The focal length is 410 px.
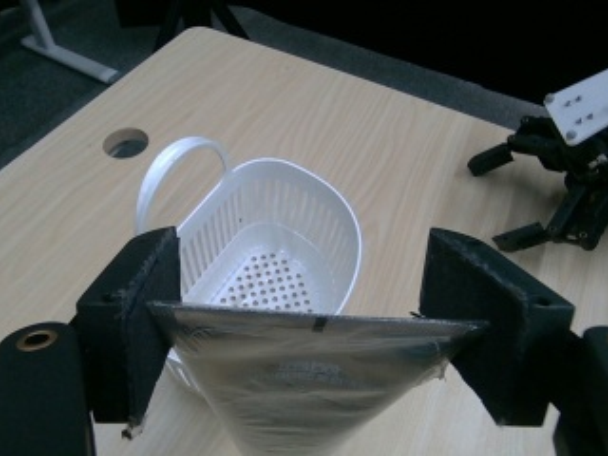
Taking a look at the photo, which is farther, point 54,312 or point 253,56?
point 253,56

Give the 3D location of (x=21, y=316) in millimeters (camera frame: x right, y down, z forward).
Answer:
(-229, 72, 314)

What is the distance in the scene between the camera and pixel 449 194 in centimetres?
44.1

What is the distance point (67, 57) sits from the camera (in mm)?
1511

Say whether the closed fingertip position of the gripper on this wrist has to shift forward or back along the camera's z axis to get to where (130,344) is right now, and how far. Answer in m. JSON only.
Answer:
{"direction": "back", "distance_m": 0.047}

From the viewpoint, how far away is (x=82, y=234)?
365 mm

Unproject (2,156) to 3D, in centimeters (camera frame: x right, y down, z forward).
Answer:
(-98.2, -23.3, 125.2)

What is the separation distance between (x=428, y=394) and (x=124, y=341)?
0.981 ft

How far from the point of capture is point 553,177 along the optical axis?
46.9 centimetres

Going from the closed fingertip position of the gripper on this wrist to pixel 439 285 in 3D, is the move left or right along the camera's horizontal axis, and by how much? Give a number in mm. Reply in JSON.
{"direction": "right", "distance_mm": 32}

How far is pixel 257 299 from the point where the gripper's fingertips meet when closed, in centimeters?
23.8

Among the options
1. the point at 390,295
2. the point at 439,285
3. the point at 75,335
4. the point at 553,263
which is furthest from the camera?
the point at 553,263

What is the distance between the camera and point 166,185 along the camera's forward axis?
0.411 metres

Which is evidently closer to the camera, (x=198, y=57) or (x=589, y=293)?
(x=589, y=293)

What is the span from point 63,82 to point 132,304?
1.766 meters

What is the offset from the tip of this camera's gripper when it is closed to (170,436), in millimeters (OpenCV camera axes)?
(-92, 137, 164)

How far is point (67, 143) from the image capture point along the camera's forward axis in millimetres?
430

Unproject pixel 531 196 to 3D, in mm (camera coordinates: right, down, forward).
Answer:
(234, -33, 450)

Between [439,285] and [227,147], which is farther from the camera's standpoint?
[227,147]

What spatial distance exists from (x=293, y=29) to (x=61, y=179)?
151.6 cm

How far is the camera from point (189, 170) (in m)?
0.426

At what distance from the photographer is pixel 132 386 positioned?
68mm

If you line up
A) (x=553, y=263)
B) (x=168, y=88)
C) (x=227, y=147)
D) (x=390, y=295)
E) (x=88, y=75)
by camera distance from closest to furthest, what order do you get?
(x=390, y=295) < (x=553, y=263) < (x=227, y=147) < (x=168, y=88) < (x=88, y=75)

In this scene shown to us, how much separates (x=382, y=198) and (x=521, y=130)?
153 millimetres

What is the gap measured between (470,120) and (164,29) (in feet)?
3.758

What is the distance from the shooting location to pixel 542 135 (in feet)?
1.363

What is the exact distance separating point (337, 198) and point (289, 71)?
1.029 feet
